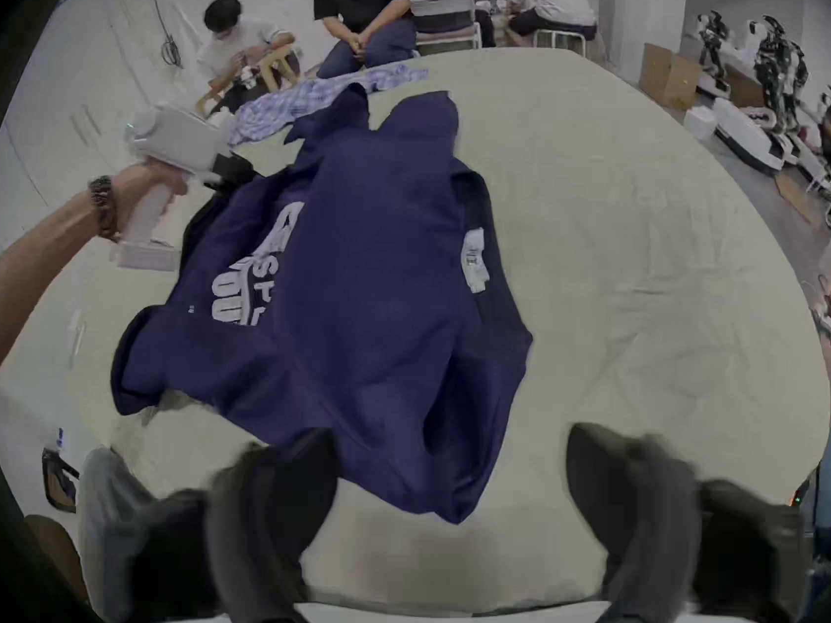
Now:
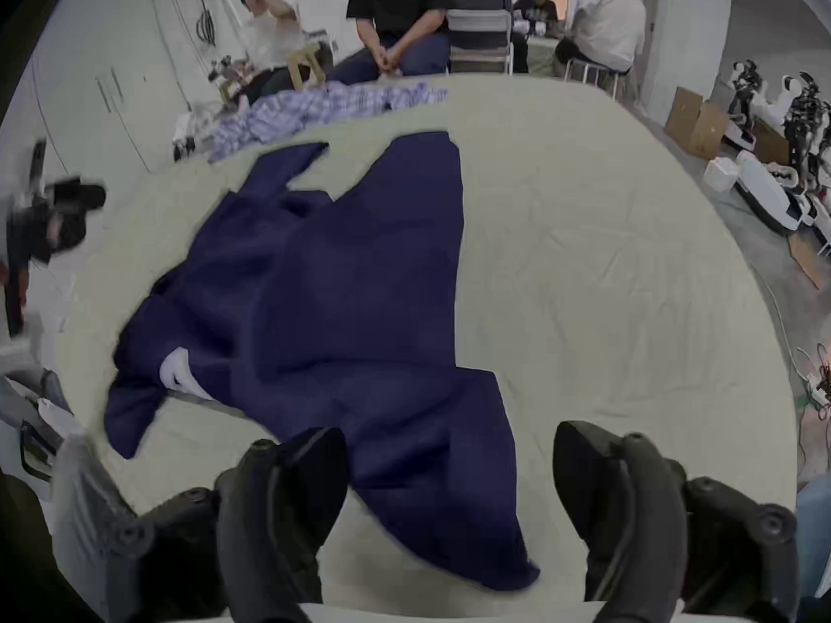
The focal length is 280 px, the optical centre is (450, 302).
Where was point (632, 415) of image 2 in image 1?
[663, 292]
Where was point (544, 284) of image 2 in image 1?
[559, 199]
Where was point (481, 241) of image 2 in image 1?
[495, 174]
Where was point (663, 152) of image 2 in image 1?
[639, 96]
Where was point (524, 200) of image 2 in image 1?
[524, 141]
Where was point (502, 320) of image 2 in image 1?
[530, 229]
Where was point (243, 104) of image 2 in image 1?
[225, 114]
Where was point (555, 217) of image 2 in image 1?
[555, 150]
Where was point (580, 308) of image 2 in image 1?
[595, 214]
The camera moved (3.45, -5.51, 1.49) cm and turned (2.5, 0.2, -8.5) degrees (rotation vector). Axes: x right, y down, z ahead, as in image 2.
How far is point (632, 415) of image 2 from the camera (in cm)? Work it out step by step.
Same point in image 1: (663, 292)
Lens distortion: too large to triangulate
Depth by eye ~ 16.1 cm
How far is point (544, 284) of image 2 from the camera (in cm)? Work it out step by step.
Same point in image 1: (559, 199)
Lens distortion: too large to triangulate
Depth by eye ~ 23.0 cm
